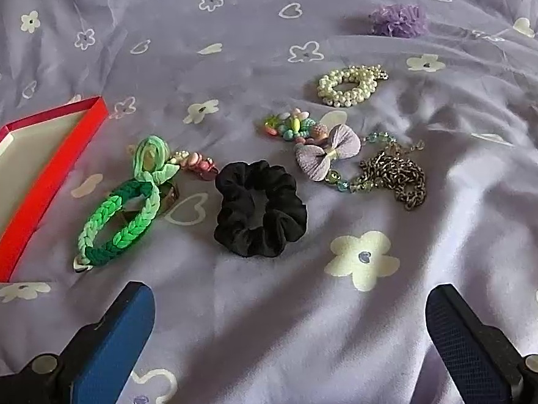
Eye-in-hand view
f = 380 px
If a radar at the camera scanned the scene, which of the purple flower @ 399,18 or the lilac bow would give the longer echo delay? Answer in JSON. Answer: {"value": "the purple flower"}
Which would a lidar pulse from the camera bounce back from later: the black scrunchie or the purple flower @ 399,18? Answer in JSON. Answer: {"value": "the purple flower"}
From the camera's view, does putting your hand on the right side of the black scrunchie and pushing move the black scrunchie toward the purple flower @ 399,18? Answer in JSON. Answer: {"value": "no"}
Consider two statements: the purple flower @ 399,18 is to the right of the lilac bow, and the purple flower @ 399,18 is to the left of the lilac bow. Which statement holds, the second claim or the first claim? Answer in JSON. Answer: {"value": "the first claim"}
